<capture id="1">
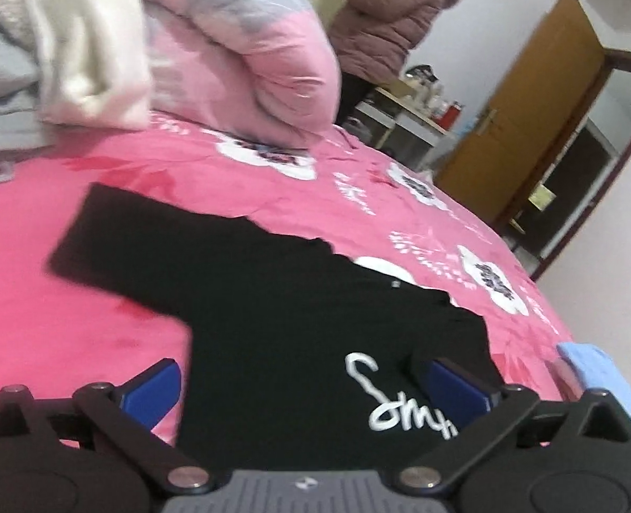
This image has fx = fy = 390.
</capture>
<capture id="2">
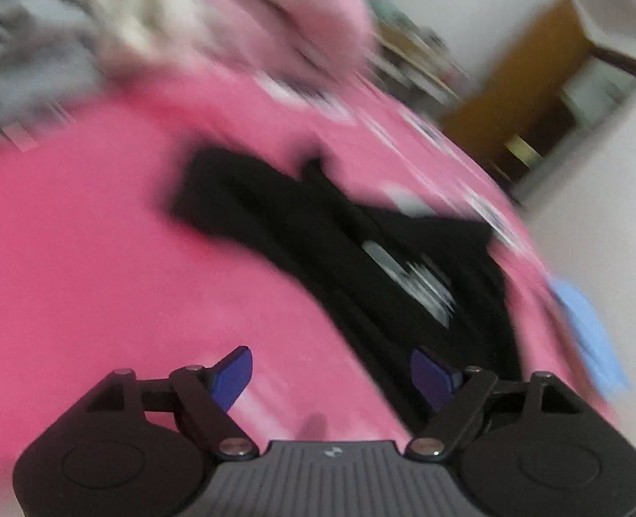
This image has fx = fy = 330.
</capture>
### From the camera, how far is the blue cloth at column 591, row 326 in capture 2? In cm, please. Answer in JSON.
{"estimate_cm": 53}

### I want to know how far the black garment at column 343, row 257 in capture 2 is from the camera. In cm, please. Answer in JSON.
{"estimate_cm": 30}

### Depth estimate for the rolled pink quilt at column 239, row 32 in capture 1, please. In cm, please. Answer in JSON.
{"estimate_cm": 56}

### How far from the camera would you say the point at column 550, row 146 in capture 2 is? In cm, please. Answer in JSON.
{"estimate_cm": 248}

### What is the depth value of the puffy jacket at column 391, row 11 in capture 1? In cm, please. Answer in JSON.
{"estimate_cm": 122}

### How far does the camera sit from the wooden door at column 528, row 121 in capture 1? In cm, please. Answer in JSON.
{"estimate_cm": 218}

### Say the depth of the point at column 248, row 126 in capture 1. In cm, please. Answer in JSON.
{"estimate_cm": 68}

